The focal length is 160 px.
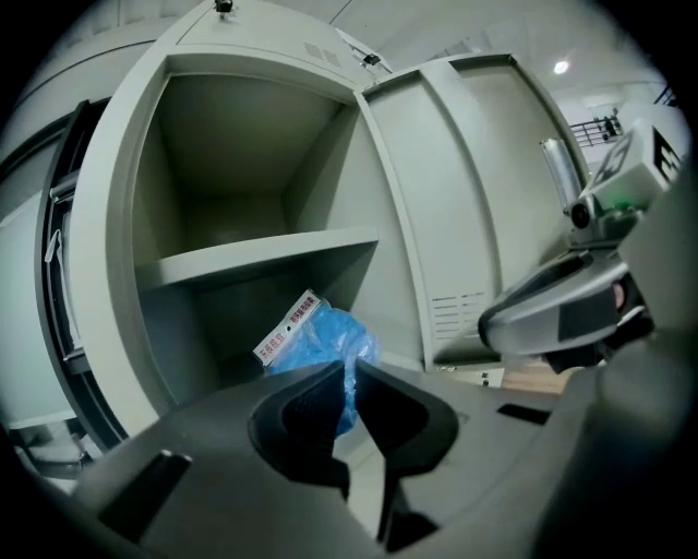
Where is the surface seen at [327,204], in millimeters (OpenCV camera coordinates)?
(-42, -150, 312)

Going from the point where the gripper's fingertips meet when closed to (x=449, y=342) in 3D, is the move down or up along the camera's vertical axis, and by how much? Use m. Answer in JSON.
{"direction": "down", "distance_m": 0.031}

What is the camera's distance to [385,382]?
0.239 ft

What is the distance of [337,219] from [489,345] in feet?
0.953

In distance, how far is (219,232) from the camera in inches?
15.30

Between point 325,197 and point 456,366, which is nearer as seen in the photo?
point 456,366

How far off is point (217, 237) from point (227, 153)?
9.58 inches

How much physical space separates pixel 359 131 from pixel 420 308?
274mm

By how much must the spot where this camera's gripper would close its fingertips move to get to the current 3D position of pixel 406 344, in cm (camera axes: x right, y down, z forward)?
(8.4, 5.0, 13.4)

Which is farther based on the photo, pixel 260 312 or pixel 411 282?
pixel 260 312

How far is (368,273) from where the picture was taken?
0.897 ft

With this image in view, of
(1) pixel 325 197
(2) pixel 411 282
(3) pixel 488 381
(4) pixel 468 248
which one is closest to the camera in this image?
(4) pixel 468 248

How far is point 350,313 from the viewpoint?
1.120 ft

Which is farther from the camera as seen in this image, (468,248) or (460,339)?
(460,339)

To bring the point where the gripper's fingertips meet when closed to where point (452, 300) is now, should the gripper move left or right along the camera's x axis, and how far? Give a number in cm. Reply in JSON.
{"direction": "right", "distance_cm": 12.1}

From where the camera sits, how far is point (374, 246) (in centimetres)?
24.8

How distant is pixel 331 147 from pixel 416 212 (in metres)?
0.215

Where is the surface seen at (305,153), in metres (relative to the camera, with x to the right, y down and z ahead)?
(-0.098, -0.290, 0.318)

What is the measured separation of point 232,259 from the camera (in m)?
0.123

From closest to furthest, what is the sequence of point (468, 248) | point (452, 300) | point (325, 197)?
point (468, 248), point (452, 300), point (325, 197)

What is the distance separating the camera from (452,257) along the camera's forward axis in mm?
174

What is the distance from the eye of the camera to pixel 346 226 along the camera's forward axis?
28.7 centimetres

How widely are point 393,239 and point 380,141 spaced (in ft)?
0.428

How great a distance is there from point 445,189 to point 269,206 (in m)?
0.500

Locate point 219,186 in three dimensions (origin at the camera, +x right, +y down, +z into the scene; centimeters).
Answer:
(-33.2, -24.1, 32.6)

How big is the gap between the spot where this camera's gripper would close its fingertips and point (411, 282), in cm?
13.8

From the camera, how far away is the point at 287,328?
219 millimetres
